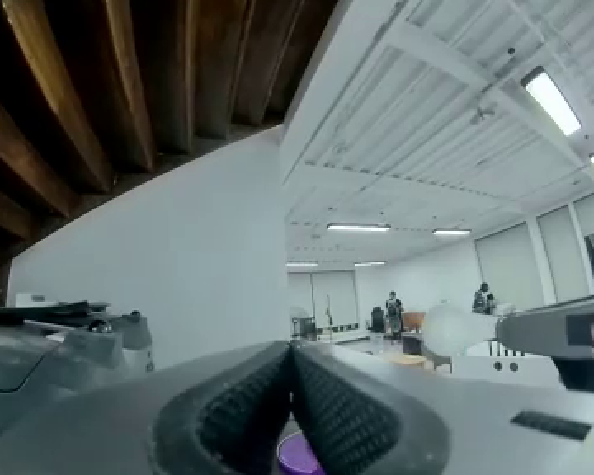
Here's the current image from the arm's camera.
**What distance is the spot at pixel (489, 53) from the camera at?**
about 1.28 m

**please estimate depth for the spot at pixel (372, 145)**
about 2.38 m

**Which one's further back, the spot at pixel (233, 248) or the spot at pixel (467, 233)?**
the spot at pixel (467, 233)

